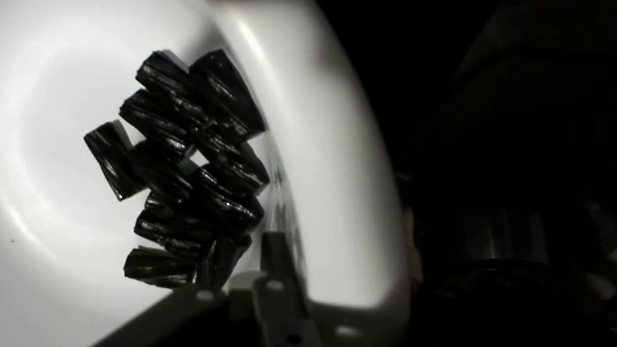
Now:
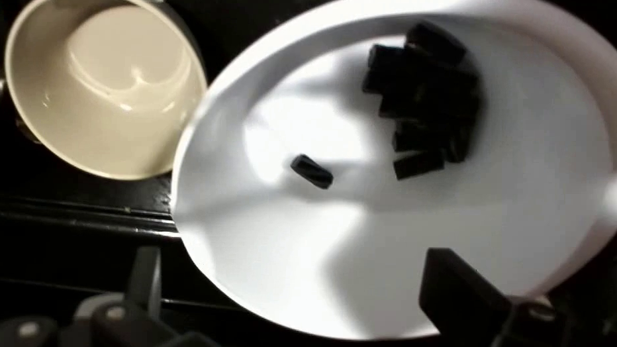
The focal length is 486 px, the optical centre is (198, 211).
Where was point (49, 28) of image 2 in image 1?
out of view
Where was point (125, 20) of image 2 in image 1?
out of view
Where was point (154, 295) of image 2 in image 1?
on the gripper
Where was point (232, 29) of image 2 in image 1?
out of view
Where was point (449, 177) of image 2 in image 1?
hidden
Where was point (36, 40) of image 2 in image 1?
out of view
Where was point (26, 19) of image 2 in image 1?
out of view
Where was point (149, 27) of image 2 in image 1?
out of view
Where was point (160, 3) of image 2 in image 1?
out of view
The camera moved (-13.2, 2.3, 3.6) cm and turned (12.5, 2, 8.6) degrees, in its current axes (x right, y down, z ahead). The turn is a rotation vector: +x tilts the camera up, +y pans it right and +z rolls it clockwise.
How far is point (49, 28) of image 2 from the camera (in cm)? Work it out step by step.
Same point in image 1: out of view, so can't triangulate
Depth by eye ~ 37.7 cm
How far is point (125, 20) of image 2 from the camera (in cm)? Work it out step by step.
Same point in image 1: out of view, so can't triangulate
Depth by eye ~ 40.4 cm
